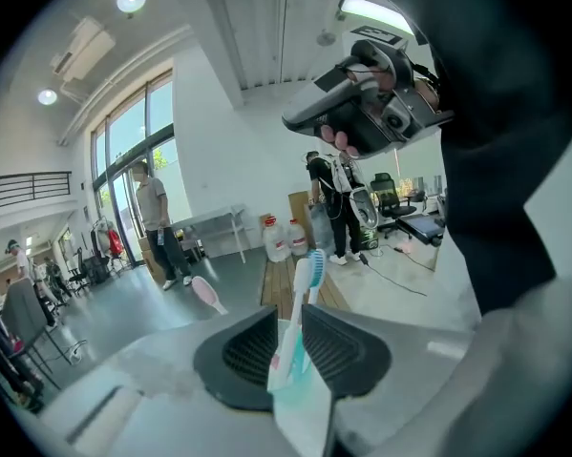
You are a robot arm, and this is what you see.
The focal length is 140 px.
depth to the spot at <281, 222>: 2.32 m.
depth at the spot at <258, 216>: 2.27 m.
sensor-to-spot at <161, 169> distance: 2.28 m.
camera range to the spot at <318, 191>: 1.72 m.
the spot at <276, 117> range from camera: 1.91 m.
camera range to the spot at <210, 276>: 1.62 m.
